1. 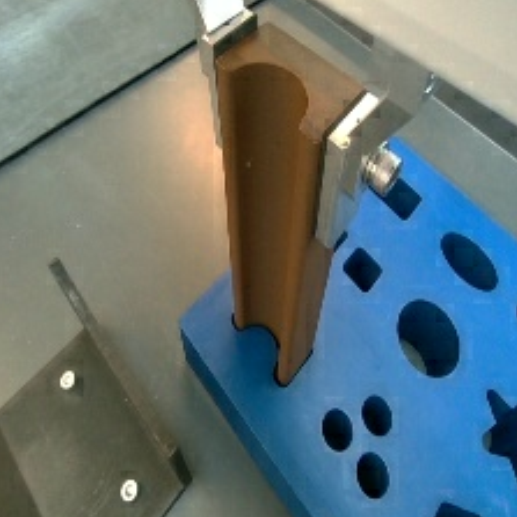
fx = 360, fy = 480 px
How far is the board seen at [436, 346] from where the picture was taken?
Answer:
Seen from the camera, the board seen at [436, 346] lies at a depth of 0.268 m.
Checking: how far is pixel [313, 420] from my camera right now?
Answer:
The camera sees pixel [313, 420] at a depth of 0.218 m.
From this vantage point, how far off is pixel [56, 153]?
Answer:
From the viewpoint of this photo, pixel [56, 153] is 0.364 m away.
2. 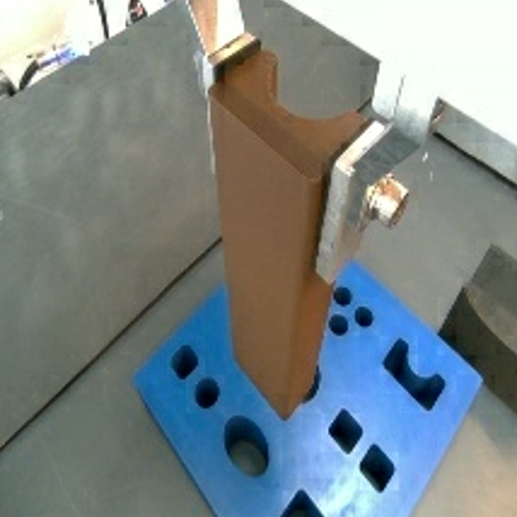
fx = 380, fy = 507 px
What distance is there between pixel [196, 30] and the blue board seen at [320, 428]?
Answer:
As the crow flies, pixel [196, 30] to the blue board seen at [320, 428] is 0.265 m.
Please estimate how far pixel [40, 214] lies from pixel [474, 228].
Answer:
A straight line from pixel [40, 214] to pixel [474, 228] would be 0.506 m long.
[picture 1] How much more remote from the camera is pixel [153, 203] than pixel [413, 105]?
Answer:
Relative to the camera, pixel [153, 203] is deeper than pixel [413, 105] by 0.254 m.
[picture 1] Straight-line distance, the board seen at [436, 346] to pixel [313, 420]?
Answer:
The actual distance between the board seen at [436, 346] and pixel [313, 420] is close to 0.114 m.
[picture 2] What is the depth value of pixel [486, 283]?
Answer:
Pixel [486, 283] appears at a camera distance of 0.434 m.
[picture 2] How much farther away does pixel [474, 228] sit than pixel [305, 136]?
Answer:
Measured from the camera, pixel [474, 228] sits behind pixel [305, 136] by 0.369 m.
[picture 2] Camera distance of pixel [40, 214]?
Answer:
The distance from the camera to pixel [40, 214] is 0.360 m.
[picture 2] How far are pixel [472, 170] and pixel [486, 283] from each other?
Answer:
Pixel [486, 283] lies at a distance from pixel [472, 170] of about 0.164 m.
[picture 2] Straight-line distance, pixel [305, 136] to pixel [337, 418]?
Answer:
The segment joining pixel [305, 136] and pixel [337, 418] has a length of 0.260 m.
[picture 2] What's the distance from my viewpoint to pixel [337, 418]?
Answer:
The range from the camera to pixel [337, 418] is 0.335 m.
